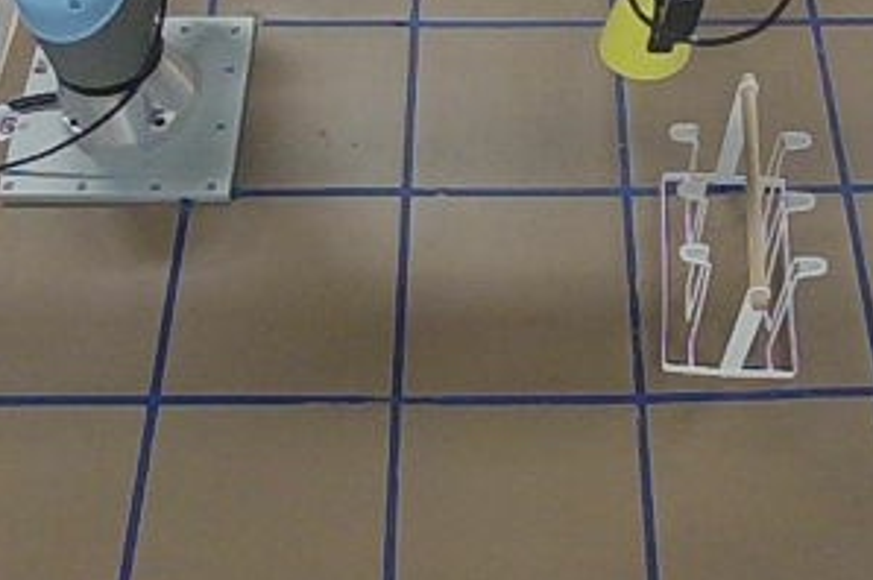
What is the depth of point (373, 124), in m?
1.23
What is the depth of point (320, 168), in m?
1.20
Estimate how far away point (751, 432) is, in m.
1.04
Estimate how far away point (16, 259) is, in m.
1.14
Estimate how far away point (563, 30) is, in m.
1.29
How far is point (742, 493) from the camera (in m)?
1.01
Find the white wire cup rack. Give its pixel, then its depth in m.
(725, 229), 1.146 m
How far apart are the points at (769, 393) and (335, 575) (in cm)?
44.8
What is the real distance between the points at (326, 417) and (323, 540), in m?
0.12
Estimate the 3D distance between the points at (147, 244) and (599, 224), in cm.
48.3
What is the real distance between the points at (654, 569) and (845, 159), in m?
0.51
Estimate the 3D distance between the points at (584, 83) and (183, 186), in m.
0.47
